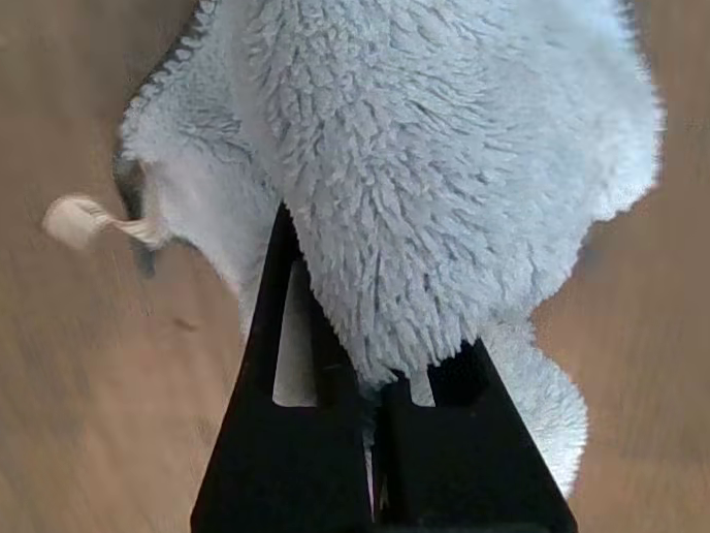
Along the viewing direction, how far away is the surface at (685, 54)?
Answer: approximately 0.163 metres
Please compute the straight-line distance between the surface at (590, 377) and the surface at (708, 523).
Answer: approximately 0.105 metres
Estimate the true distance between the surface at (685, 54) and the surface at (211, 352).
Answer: approximately 0.151 metres
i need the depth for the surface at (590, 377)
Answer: approximately 0.228 metres
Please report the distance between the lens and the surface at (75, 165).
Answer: approximately 0.165 metres
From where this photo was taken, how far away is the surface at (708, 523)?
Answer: approximately 0.282 metres
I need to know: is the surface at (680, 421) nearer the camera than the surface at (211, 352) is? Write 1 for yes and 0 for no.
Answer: 0
